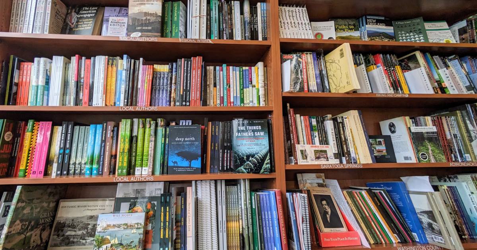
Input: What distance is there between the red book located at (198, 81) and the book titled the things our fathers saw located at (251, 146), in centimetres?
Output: 35 cm
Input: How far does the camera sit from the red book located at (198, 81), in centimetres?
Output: 117 cm
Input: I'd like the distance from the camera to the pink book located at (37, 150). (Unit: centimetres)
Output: 110 cm
